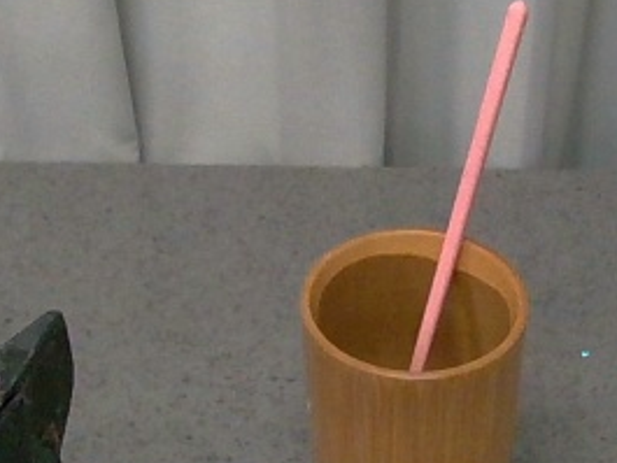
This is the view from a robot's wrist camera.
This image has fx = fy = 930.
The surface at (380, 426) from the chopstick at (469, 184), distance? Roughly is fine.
10 cm
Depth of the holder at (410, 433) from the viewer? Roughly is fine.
33 cm
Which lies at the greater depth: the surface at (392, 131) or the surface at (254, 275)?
the surface at (392, 131)
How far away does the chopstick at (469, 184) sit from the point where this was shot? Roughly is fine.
35 cm
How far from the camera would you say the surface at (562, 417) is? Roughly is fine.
46 cm
